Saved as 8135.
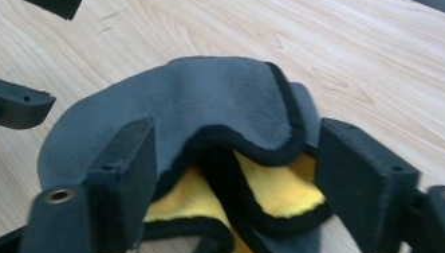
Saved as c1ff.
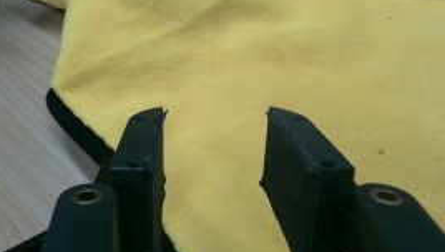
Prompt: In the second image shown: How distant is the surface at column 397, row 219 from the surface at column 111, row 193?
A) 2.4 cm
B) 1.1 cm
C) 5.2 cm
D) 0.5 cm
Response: C)

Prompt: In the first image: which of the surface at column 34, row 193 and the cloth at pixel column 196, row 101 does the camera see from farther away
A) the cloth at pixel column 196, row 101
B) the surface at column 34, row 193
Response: B)

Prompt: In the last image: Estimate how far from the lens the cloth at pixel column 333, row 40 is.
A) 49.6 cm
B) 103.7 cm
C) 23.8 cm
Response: C)

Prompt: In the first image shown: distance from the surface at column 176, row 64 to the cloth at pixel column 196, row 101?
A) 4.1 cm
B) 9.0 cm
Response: A)

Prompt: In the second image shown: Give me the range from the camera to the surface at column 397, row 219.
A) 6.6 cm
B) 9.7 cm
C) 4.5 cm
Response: A)

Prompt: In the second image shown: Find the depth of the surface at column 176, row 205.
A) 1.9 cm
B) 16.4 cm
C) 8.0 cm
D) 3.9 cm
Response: B)

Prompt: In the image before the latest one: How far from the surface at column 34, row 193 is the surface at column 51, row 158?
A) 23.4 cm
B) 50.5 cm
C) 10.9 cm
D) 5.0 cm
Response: D)

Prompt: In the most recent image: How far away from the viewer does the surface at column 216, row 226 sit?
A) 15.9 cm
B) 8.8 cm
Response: A)

